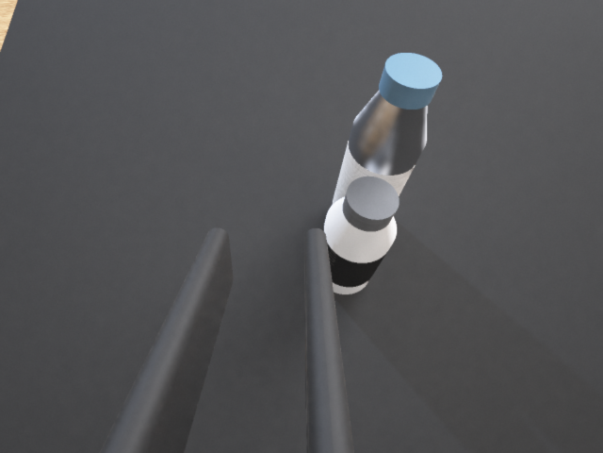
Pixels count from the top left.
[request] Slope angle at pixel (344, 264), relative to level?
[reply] roughly 90 deg
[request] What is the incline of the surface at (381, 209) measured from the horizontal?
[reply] roughly 0 deg
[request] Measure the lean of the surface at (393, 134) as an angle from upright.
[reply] roughly 21 deg
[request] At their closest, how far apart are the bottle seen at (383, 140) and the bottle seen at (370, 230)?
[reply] roughly 0.005 metres
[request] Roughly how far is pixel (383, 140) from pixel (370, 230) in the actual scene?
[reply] roughly 0.053 metres
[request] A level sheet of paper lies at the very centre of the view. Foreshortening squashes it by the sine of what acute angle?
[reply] roughly 59 deg
